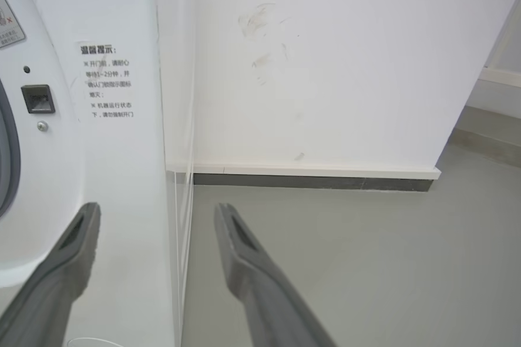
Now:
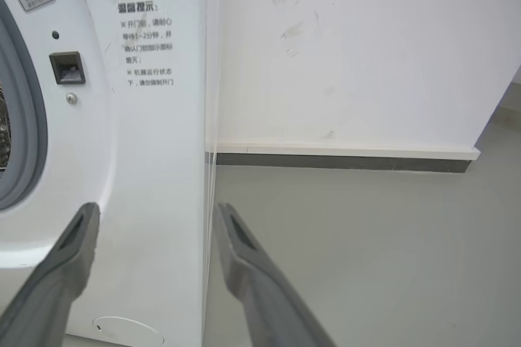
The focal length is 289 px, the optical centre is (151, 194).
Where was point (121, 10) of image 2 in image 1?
[84, 51]
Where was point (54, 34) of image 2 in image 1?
[26, 69]
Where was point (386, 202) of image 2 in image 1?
[355, 220]
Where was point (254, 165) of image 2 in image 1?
[231, 185]
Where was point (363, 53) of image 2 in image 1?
[327, 81]
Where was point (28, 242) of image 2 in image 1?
[2, 262]
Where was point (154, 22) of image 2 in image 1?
[113, 62]
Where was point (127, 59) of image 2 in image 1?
[91, 94]
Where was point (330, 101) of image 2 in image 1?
[300, 125]
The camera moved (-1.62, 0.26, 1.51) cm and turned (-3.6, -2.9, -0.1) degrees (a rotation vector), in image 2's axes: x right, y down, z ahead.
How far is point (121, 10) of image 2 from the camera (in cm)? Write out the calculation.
In image 1: (84, 51)
Lens distortion: small
Corrected for the turn = (84, 51) rotated by (3.6, 2.9, 0.1) degrees = (98, 29)
Parallax in x = 98 - 121 = -23 px
Pixels from centre = 98 - 151 = -53 px
Depth = (focal length * move right - pixels from centre * move ahead) / parallax = (289 * (-1.62) - (-53) * 1.51) / (-23) = (-468.18 - (-80.03)) / (-23) = -388.15 / (-23) = 16.9 cm
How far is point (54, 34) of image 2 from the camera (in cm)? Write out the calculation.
In image 1: (26, 69)
Lens distortion: small
Corrected for the turn = (26, 69) rotated by (3.6, 2.9, 0.1) degrees = (40, 49)
Parallax in y = 49 - 34 = 15 px
Pixels from centre = 49 - 194 = -145 px
Depth = (focal length * move down - pixels from centre * move ahead) / parallax = (289 * 0.26 - (-145) * 1.51) / 15 = (75.14 - (-218.95)) / 15 = 294.09 / 15 = 19.6 cm
